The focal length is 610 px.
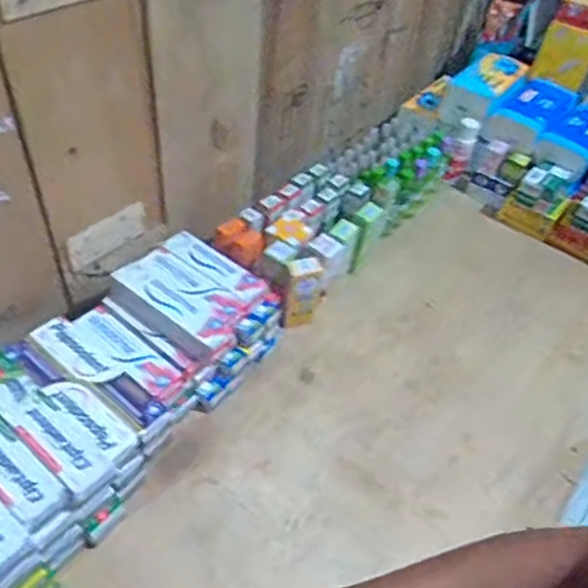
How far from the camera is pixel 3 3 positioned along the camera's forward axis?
57.9 centimetres

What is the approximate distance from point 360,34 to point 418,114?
9.21 inches

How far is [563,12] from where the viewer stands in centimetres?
126.3

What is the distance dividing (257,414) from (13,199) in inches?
15.73

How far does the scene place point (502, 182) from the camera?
3.746 feet

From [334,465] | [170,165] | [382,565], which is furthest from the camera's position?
[170,165]

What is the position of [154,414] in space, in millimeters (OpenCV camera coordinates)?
(-155, 134, 675)

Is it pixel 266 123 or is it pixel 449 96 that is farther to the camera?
pixel 449 96

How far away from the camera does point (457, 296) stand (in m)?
1.04

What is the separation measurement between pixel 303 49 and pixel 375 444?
618mm

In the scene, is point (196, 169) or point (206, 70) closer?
point (206, 70)

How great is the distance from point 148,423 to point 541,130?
903mm

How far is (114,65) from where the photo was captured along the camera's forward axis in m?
0.70

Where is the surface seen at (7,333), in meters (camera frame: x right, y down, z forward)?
(-0.378, 0.052, 0.798)

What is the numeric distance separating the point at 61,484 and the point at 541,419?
0.63 metres

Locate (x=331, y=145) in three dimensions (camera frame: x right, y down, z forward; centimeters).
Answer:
(7.4, -29.7, 121.0)

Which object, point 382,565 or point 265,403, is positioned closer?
point 382,565

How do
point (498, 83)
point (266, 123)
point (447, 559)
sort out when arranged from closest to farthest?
point (447, 559)
point (266, 123)
point (498, 83)

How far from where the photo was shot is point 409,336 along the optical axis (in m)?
0.94

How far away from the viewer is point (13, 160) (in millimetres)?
682

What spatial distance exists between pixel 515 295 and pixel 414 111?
1.488 feet

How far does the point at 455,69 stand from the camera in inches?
57.52

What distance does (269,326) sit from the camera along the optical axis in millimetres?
833
